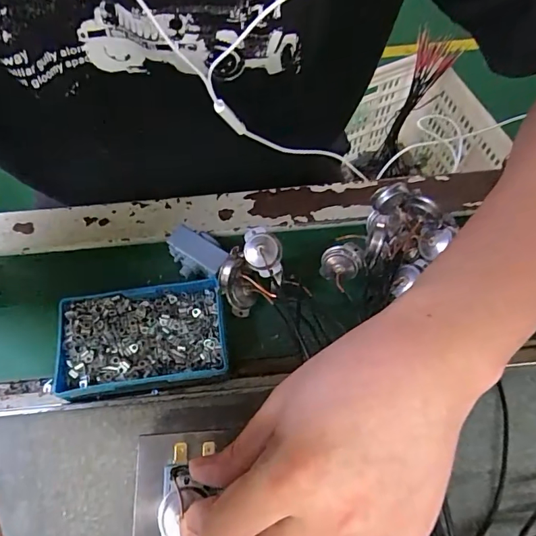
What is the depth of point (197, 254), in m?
0.325
